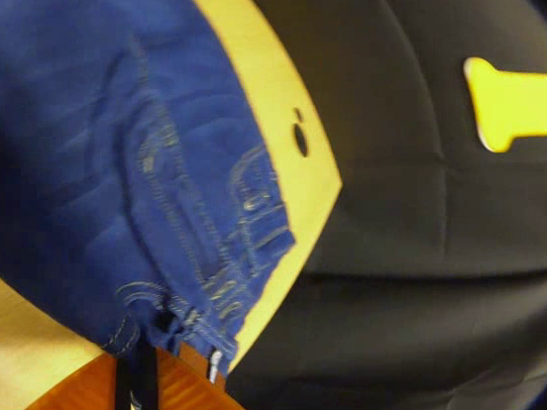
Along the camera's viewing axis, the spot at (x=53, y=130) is 12 centimeters out.
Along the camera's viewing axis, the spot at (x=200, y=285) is 17 centimeters out.
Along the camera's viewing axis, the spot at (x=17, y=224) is 10 centimeters out.
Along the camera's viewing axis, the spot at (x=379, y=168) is 57 centimeters out.
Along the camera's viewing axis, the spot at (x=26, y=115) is 10 centimeters out.
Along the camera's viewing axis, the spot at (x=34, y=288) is 10 centimeters out.
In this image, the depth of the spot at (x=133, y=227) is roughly 15 centimeters.
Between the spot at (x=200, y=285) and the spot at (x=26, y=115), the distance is 14 centimeters.
